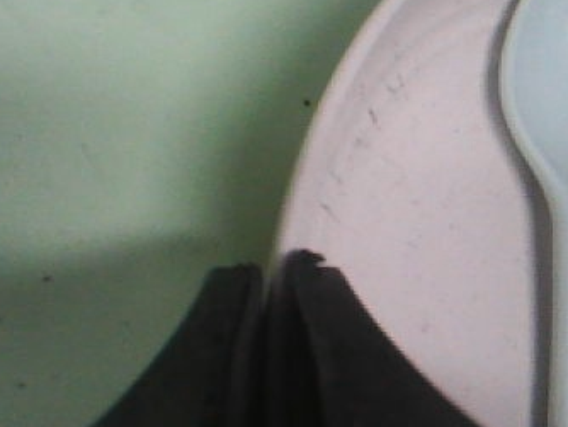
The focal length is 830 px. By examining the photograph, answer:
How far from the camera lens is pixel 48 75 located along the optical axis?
0.14m

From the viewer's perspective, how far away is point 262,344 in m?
0.12

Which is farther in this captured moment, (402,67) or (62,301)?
(402,67)

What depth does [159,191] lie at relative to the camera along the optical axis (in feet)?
0.49

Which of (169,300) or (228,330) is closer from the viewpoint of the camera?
(228,330)

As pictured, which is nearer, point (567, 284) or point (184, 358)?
point (184, 358)

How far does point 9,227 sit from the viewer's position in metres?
0.13

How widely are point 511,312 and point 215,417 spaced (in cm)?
12.1

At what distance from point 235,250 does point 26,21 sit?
0.06 meters

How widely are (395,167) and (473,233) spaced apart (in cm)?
2.6

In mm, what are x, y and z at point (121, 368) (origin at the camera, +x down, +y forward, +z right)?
(25, 140, -27)

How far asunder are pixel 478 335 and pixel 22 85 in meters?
0.11

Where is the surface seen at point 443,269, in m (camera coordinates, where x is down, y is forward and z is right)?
(0.012, 0.177, 0.033)

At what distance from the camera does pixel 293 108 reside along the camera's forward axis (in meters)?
0.17

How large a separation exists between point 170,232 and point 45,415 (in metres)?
0.04

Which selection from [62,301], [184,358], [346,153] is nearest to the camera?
[184,358]

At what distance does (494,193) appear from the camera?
189 millimetres

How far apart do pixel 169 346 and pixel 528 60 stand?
12.8 centimetres

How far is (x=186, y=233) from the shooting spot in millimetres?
152

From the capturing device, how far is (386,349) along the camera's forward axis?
97mm

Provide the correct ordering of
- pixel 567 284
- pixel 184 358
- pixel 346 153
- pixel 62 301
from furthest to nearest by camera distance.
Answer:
1. pixel 567 284
2. pixel 346 153
3. pixel 62 301
4. pixel 184 358

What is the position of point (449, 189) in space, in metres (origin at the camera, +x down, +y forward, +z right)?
(-0.005, 0.181, 0.036)

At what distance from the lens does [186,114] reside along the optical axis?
157 millimetres
